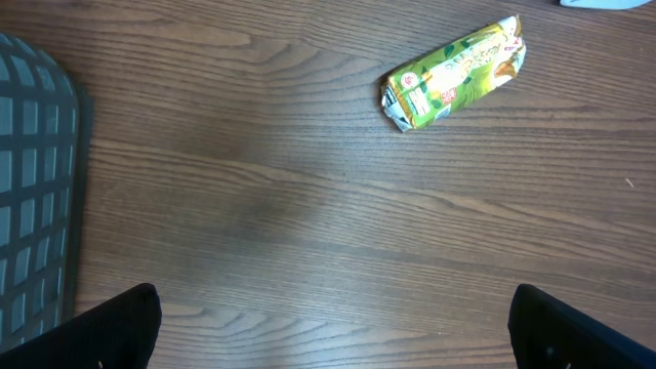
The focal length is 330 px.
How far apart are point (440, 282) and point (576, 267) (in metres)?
0.17

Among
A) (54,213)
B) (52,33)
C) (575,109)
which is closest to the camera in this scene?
(54,213)

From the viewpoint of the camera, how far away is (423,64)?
0.30 metres

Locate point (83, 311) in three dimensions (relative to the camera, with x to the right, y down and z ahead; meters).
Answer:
(-0.260, 0.133, 0.349)

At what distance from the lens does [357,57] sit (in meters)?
0.33

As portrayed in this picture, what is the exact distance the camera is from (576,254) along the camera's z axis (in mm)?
383

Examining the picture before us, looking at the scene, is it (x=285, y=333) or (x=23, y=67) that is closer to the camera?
(x=23, y=67)

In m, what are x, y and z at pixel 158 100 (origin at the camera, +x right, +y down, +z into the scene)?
(-0.166, -0.082, 0.322)

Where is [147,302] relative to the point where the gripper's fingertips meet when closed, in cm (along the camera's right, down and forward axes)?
(-4.9, -0.1, -0.4)

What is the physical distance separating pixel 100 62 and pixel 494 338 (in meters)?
0.52

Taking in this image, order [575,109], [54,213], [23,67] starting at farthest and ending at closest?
[575,109]
[54,213]
[23,67]

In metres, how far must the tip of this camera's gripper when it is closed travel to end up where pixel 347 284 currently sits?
0.28

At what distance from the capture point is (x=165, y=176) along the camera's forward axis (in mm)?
333

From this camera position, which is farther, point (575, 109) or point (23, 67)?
point (575, 109)

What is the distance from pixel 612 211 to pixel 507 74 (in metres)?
0.22

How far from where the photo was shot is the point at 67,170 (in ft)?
0.93

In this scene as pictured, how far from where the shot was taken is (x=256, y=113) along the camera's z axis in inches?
13.02

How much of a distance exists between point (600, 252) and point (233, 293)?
1.389 ft

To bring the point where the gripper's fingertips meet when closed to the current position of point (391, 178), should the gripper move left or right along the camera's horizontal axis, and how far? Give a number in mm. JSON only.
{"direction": "right", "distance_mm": 66}

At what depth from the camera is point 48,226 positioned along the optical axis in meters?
0.26

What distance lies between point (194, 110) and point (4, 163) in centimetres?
15.2

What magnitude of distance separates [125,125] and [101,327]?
303mm

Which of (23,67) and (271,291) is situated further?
(271,291)

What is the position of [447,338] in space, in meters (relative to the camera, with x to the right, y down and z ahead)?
(0.138, 0.179, 0.387)

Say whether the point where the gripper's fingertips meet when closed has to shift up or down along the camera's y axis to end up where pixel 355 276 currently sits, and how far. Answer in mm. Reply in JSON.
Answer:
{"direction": "down", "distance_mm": 66}

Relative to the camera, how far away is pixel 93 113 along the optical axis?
31.9 centimetres

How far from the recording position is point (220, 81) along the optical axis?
1.061 feet
